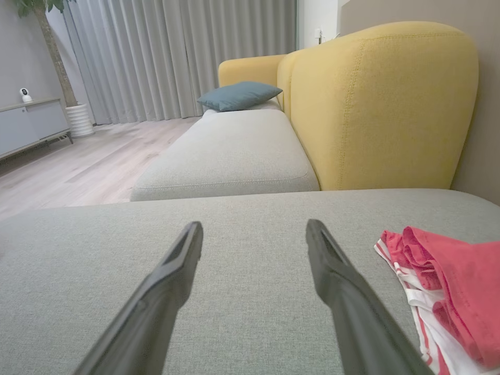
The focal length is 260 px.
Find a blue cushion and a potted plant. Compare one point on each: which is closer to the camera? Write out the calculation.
Blue cushion: at (240, 95), depth ≈ 170.1 cm
Potted plant: at (80, 129), depth ≈ 310.1 cm
Comparison: 170.1 < 310.1
Closer to the camera: blue cushion
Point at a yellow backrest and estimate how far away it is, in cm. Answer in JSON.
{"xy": [381, 92], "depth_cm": 53.3}
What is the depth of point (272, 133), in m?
1.047
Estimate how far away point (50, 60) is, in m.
2.957
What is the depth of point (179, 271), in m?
0.081
